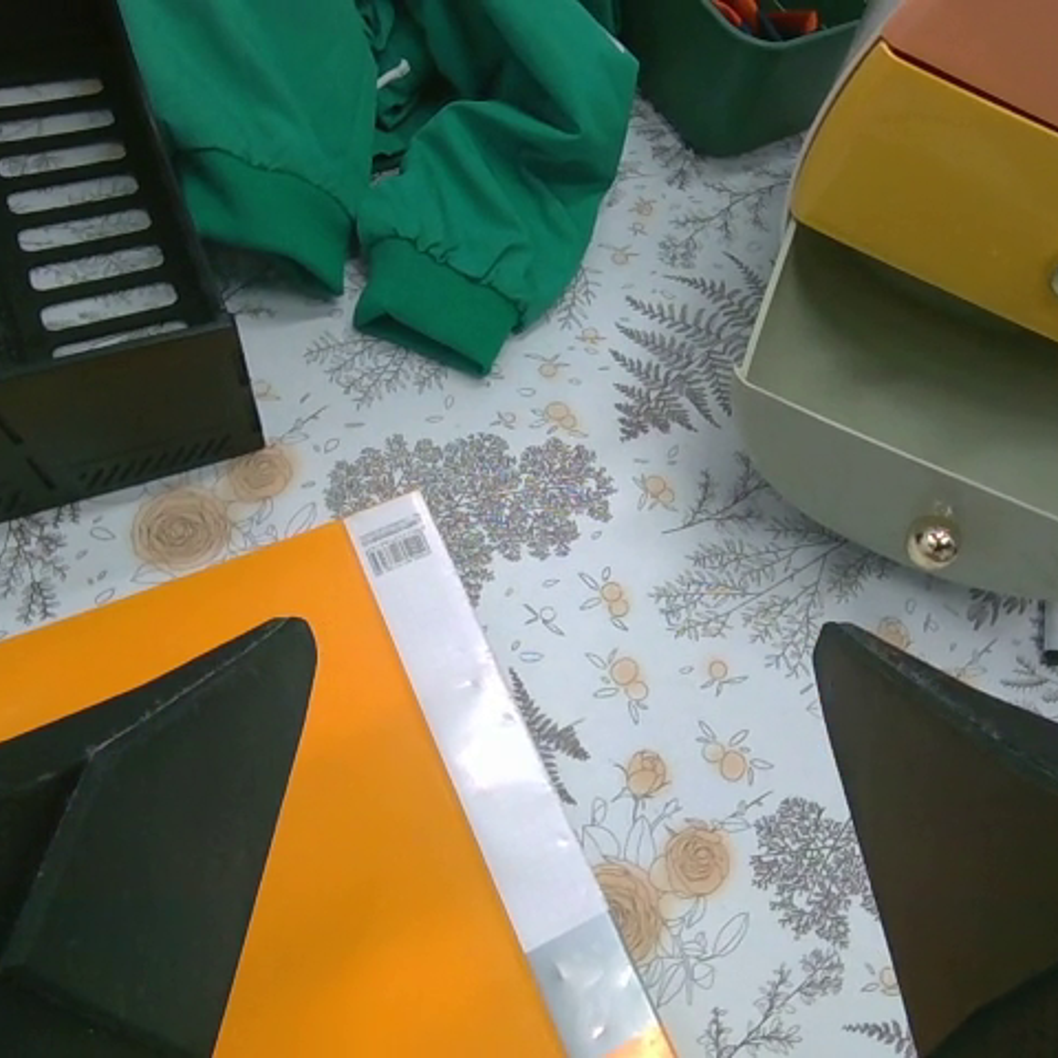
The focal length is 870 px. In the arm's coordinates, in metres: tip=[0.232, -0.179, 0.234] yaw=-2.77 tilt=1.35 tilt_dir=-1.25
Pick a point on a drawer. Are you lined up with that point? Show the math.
Drawer: pixel (924, 175)
Where the gripper would land if lowered straight down: (452, 821)
Error right in the image ≈ 0.155 m
Error up in the image ≈ 0.228 m
Image right, in the arm's axes = (cos(yaw), sin(yaw)) = (cos(-2.77), sin(-2.77)) = (-0.932, -0.363)
Image up, in the arm's axes = (-sin(yaw), cos(yaw)) = (0.363, -0.932)
Move = error right × image right + error up × image up = 0.155 × (-0.932, -0.363) + 0.228 × (0.363, -0.932) = (-0.062, -0.269) m
Goal = tip + move = (0.232, -0.179) + (-0.062, -0.269) = (0.170, -0.448) m
Length of the move = √((-0.062)² + (-0.269)²) = 0.276 m
Lined up (within 0.02 m)? 0.276 ≥ 0.02, so no
